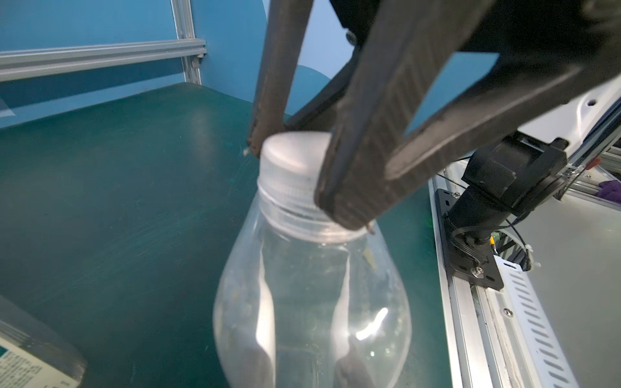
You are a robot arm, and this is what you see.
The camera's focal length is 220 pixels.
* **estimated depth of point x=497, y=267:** 31 cm
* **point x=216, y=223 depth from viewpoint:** 27 cm
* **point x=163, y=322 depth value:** 19 cm
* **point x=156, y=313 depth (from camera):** 19 cm
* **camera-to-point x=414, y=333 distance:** 22 cm
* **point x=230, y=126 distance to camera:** 46 cm
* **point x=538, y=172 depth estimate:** 23 cm
